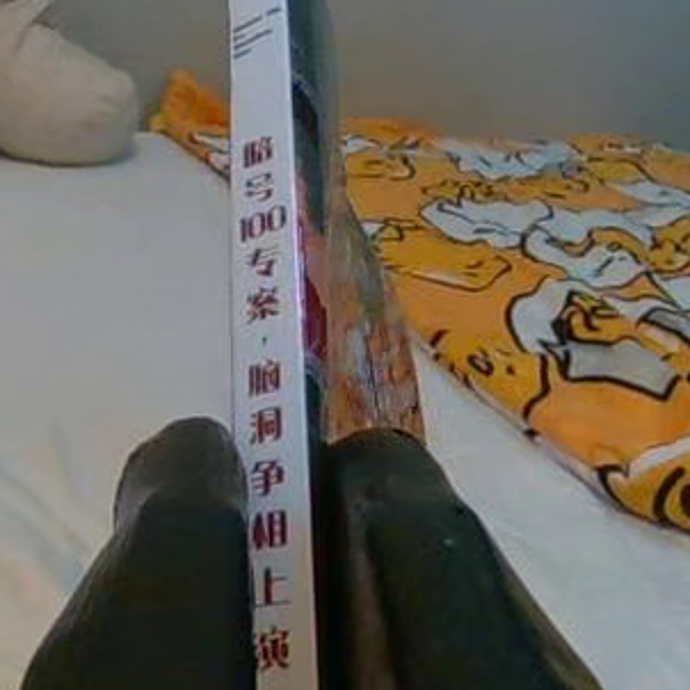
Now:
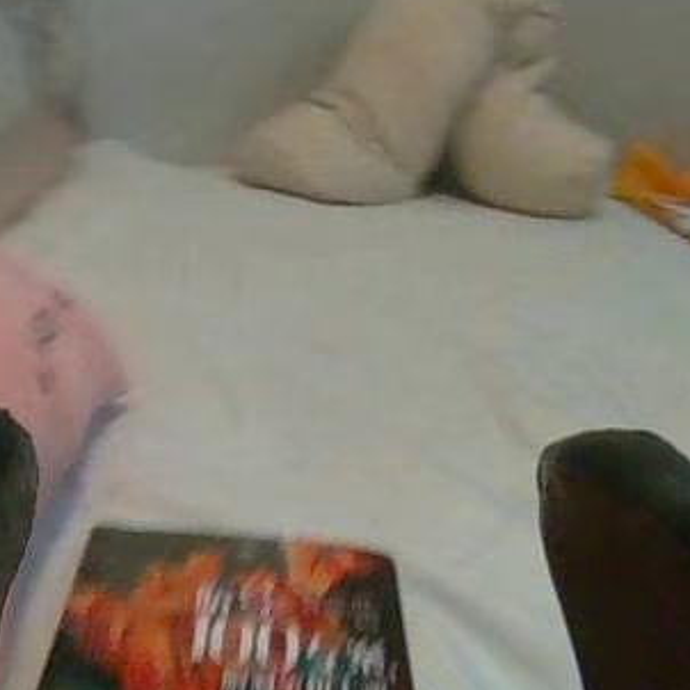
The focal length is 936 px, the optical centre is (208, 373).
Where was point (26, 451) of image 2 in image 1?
on the gripper
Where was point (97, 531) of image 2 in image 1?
out of view
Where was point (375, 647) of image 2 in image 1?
out of view
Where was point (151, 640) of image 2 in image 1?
out of view
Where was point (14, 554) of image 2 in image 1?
on the gripper
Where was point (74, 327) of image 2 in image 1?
out of view
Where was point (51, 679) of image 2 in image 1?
out of view
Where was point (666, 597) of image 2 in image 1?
on the gripper
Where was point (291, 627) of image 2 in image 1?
out of view
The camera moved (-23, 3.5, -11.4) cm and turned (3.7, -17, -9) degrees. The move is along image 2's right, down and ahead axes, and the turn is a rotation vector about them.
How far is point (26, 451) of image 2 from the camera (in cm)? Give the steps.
Match in image 1: it moves with the camera, so can't triangulate
Estimated depth ~ 10.6 cm
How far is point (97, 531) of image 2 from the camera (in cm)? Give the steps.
Match in image 1: out of view, so can't triangulate
Estimated depth ~ 44.6 cm
